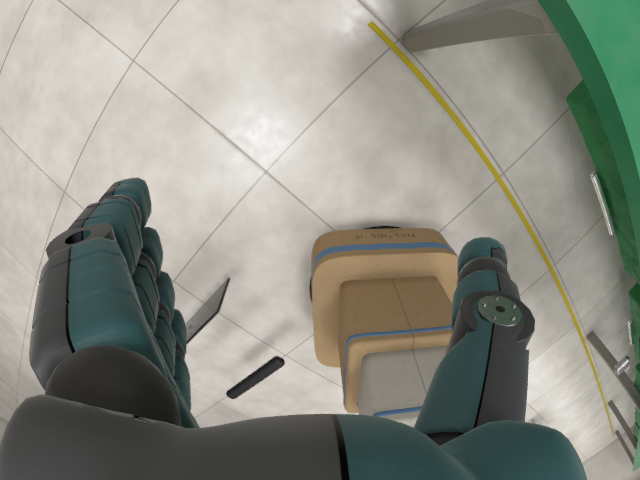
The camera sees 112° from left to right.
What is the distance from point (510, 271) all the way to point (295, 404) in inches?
50.65

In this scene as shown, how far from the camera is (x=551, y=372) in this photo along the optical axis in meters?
1.69

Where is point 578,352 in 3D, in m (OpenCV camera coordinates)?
(1.731, 0.753, 1.622)

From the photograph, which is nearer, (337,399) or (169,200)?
(169,200)

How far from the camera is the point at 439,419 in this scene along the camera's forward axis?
0.250 ft

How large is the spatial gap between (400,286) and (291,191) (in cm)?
46.6

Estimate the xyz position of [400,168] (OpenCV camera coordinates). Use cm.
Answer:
(26.7, -23.7, 104.5)

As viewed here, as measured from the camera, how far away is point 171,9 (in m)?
0.77

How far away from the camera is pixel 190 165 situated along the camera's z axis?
3.329 ft

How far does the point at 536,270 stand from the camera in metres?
1.27

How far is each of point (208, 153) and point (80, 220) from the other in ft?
3.23

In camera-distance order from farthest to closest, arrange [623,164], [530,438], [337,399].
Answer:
[337,399] > [623,164] > [530,438]

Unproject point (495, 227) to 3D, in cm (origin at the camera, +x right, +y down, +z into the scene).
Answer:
(68.9, -4.9, 116.0)

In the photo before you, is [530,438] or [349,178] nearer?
[530,438]

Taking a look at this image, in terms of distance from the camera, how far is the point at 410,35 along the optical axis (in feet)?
2.48

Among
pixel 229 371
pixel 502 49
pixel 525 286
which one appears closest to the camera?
pixel 502 49

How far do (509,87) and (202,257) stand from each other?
1.27 metres

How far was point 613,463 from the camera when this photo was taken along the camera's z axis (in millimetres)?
2830

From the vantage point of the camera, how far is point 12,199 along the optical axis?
1015mm

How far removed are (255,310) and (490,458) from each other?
1.32 metres

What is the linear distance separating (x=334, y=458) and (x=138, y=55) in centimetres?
116.6

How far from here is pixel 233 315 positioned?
4.321 feet

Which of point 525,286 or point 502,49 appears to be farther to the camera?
point 525,286
